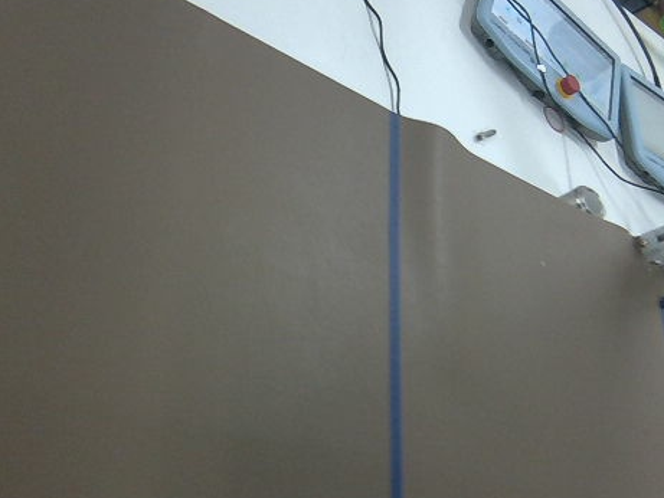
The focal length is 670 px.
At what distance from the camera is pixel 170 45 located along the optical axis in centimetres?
52.7

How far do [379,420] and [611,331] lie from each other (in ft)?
1.00

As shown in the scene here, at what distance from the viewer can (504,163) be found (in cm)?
86.9

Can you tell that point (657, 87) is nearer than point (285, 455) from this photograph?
No

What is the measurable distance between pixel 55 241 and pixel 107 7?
0.668ft

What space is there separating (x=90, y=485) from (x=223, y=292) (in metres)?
0.15

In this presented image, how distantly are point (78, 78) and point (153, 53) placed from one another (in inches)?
2.63

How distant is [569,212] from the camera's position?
0.71 metres

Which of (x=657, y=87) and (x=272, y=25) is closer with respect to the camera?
(x=272, y=25)

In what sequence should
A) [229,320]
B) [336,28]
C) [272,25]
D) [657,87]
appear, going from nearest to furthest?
1. [229,320]
2. [272,25]
3. [336,28]
4. [657,87]

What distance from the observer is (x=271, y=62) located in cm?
57.6

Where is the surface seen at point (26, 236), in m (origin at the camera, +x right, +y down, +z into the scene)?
(-0.182, -0.007, 0.404)

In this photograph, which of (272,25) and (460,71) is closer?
(272,25)

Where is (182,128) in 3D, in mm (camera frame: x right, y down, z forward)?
(-110, -89, 498)

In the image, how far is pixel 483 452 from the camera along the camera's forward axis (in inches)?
19.96

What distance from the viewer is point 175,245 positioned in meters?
0.45

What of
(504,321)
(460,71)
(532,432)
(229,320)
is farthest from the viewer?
(460,71)

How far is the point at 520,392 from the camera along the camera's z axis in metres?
0.56

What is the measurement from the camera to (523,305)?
0.60 metres

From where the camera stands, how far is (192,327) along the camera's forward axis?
0.43m

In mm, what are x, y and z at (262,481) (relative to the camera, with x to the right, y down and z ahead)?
(-42, 143, 411)

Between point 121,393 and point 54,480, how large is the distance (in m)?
0.06

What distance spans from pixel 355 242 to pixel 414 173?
111 millimetres
